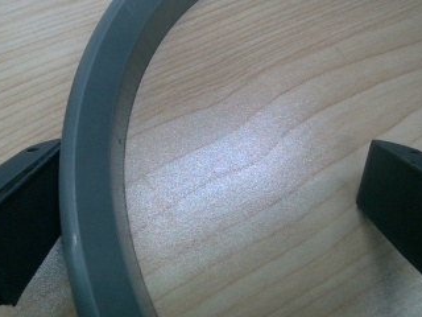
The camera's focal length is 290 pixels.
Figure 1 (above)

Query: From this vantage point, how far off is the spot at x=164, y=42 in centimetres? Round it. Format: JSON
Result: {"value_cm": 12}
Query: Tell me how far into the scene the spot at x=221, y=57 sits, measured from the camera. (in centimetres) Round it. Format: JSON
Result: {"value_cm": 12}
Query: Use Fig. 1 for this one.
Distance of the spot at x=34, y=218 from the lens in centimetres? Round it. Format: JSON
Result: {"value_cm": 7}
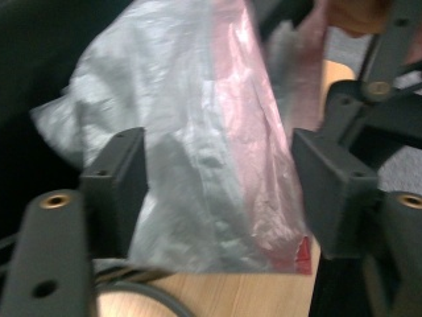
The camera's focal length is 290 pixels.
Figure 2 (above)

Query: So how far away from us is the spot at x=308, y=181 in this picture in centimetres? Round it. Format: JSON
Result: {"value_cm": 10}
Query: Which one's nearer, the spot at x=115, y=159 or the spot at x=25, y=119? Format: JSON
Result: {"value": "spot at x=115, y=159"}
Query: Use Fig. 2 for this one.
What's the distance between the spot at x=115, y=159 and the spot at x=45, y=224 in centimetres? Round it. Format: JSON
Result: {"value_cm": 3}
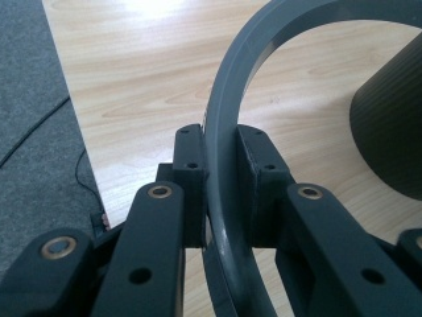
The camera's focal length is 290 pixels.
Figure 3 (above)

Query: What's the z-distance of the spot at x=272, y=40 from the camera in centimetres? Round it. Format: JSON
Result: {"value_cm": 13}
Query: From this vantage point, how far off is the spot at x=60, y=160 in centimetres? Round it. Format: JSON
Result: {"value_cm": 89}
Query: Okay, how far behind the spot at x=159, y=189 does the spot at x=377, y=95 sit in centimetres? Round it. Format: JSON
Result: {"value_cm": 27}
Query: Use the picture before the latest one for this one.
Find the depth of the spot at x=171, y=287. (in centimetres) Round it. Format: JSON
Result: {"value_cm": 36}
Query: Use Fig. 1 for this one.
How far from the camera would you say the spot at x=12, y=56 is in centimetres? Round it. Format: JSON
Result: {"value_cm": 11}
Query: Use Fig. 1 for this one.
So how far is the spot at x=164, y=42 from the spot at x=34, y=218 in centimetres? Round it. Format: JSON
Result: {"value_cm": 9}
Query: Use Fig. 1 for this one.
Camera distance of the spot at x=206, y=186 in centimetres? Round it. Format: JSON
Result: {"value_cm": 10}
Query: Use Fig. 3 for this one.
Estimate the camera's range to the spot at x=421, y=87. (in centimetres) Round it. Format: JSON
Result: {"value_cm": 29}
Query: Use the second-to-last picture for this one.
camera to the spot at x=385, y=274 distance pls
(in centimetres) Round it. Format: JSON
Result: {"value_cm": 7}
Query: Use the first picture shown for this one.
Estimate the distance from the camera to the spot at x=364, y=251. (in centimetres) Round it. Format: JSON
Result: {"value_cm": 9}
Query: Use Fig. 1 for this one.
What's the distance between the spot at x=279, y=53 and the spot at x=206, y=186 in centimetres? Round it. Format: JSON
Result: {"value_cm": 7}
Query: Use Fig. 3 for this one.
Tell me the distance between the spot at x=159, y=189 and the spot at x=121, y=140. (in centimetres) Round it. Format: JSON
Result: {"value_cm": 25}
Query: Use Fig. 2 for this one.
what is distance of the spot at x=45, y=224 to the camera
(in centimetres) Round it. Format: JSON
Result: {"value_cm": 6}
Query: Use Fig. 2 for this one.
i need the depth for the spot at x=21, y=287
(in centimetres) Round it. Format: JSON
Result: {"value_cm": 5}
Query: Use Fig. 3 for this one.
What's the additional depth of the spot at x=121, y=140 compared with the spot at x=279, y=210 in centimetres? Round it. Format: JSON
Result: {"value_cm": 23}
